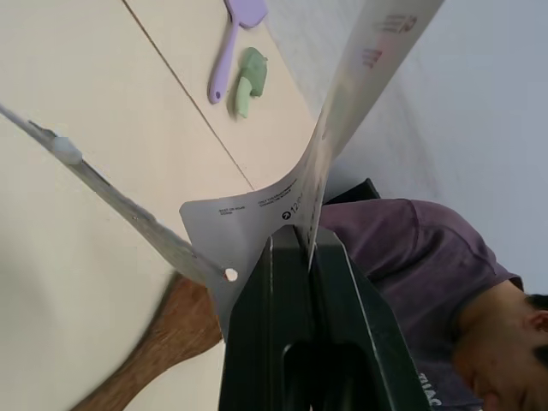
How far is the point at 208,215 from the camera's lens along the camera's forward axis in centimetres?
12.1

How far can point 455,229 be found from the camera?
0.583 m

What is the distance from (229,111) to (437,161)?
0.604m

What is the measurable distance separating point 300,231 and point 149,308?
0.190 m

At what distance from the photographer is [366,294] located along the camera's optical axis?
6.6 cm

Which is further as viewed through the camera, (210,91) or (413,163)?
(413,163)

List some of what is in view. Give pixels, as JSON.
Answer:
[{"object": "thin white strip", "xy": [112, 201]}]

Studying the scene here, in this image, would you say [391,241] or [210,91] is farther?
[391,241]

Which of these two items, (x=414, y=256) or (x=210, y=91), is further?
(x=414, y=256)

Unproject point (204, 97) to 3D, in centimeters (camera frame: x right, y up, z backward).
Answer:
(-6.8, 11.2, -35.2)

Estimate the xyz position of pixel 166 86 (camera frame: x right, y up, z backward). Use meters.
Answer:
(-0.093, 0.107, -0.304)

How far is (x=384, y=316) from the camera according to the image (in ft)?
0.206

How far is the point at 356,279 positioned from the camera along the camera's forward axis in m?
0.068

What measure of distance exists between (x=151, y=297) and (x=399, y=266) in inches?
18.28

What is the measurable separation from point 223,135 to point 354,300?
0.329m

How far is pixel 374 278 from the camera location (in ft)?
1.947

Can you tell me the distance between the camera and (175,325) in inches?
9.67

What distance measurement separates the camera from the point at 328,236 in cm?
8.0
